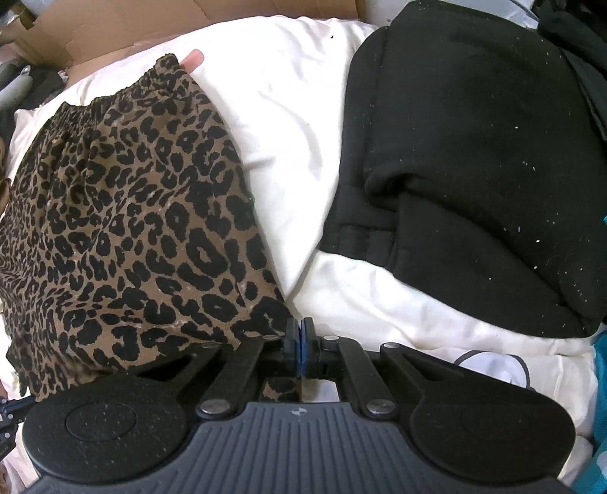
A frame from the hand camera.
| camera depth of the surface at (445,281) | 6 in. |
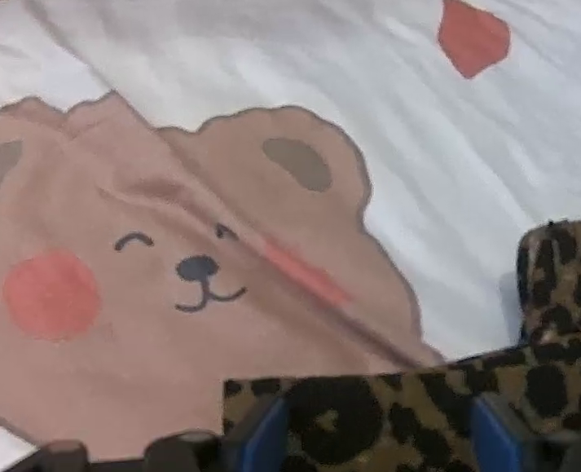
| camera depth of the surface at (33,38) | 11 in. |
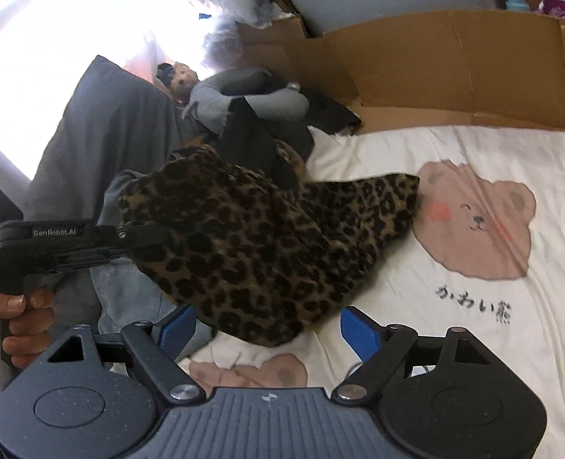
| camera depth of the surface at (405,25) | 16 in. |
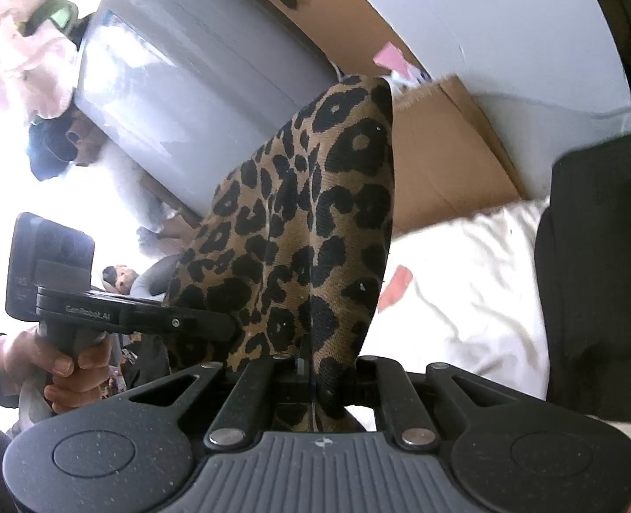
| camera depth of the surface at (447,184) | 15 in. |
